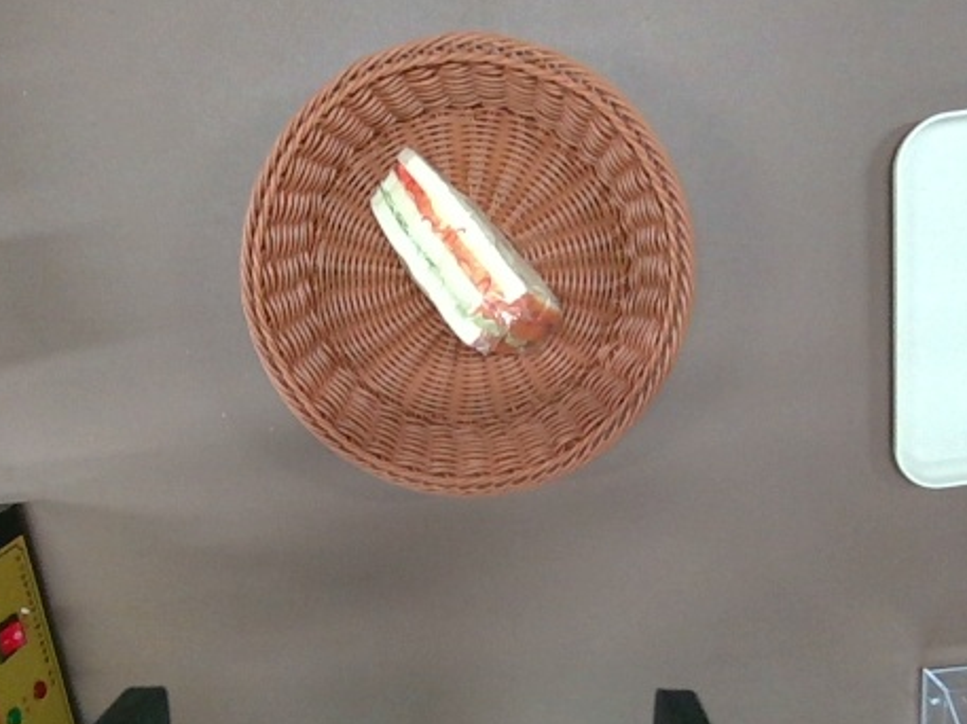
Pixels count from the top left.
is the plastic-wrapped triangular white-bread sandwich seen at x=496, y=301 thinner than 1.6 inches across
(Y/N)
N.
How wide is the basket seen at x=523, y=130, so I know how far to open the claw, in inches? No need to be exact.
About 11 inches.
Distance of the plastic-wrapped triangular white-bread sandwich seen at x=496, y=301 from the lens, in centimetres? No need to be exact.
About 46 centimetres.
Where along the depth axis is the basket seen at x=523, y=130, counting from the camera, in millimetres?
About 543 millimetres.
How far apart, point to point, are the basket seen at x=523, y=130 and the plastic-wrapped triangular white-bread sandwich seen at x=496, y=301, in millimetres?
About 154 millimetres.
